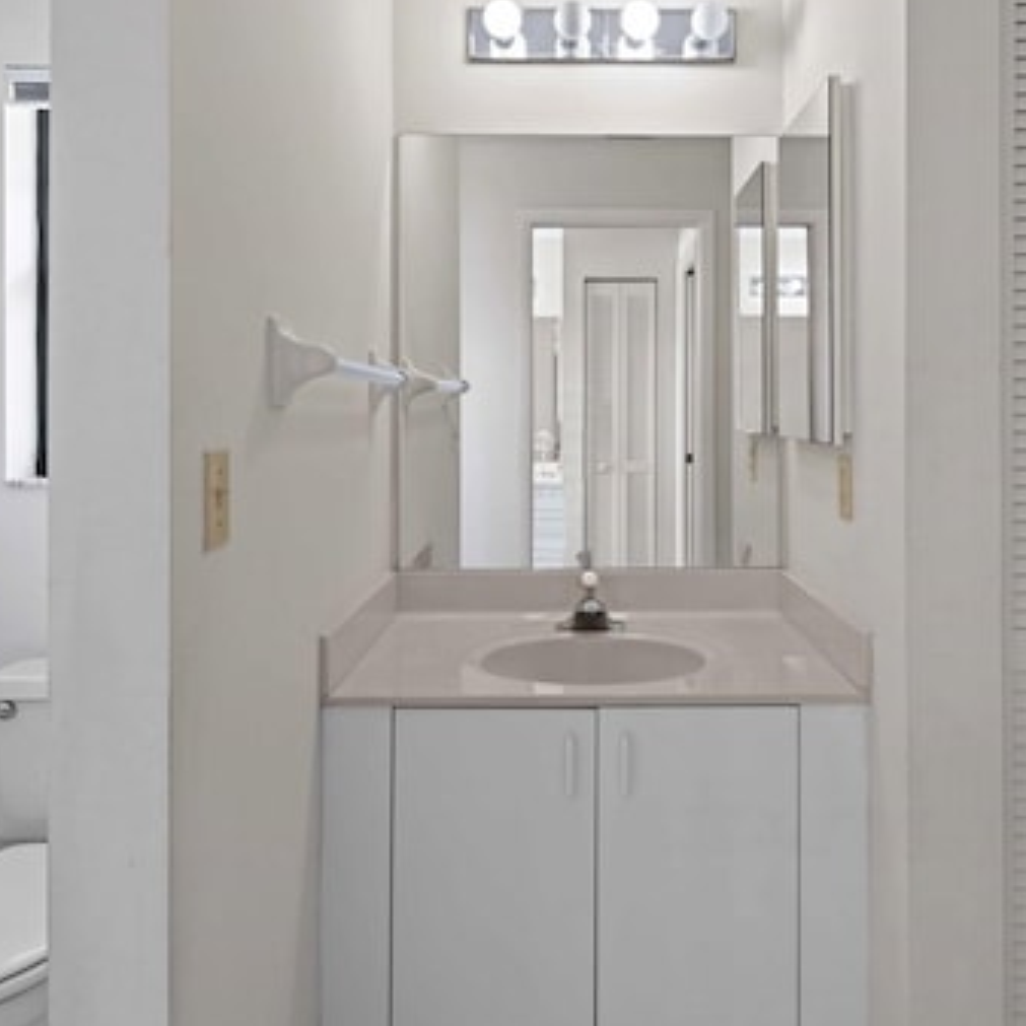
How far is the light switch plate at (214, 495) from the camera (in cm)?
137.1
